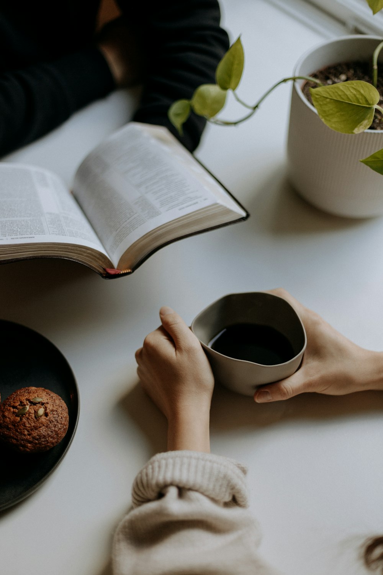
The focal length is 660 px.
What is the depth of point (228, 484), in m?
0.52
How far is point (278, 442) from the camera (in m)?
0.58
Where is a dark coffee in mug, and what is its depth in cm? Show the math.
Position in the image: (253, 344)
Edges: (213, 338), (293, 350)
Size in the image = √((293 - 213)² + (350 - 338)²) = 81 px
Physical size ≈ 7.4 cm
Depth = focal length × physical size / size in the image = 660 × 7.4 / 81 = 60.3 cm
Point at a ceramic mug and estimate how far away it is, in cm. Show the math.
Position in the image: (253, 316)
Edges: (191, 328), (305, 345)
Size in the image = √((305 - 191)² + (345 - 328)²) = 115 px
Physical size ≈ 10.3 cm
Depth = focal length × physical size / size in the image = 660 × 10.3 / 115 = 59.1 cm
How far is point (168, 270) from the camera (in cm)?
69.4
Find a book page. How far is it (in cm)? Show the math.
Position in the image: (135, 187)
Edges: (80, 205), (198, 166)
Size in the image = √((198 - 80)² + (205 - 166)²) = 124 px
Physical size ≈ 12.8 cm
Depth = focal length × physical size / size in the image = 660 × 12.8 / 124 = 68.1 cm
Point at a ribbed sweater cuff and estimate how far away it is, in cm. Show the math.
Position in the image: (192, 477)
Edges: (136, 476), (243, 478)
Size in the image = √((243 - 136)² + (478 - 476)²) = 107 px
Physical size ≈ 8.4 cm
Depth = focal length × physical size / size in the image = 660 × 8.4 / 107 = 51.8 cm
